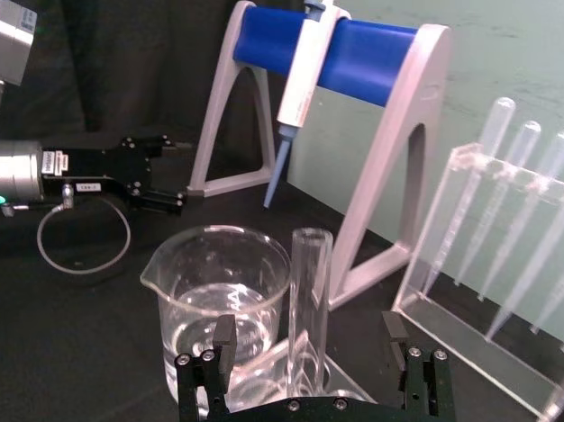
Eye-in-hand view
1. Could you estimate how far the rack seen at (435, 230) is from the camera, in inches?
Its depth is about 13.3in.
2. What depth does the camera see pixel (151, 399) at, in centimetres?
Close to 28.4cm.
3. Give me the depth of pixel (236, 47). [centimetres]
About 48.0cm from the camera.
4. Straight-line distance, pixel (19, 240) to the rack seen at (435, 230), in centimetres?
Looks like 47.0cm.
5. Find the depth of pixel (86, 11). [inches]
Somewhere near 25.1in.
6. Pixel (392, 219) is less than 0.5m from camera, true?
No
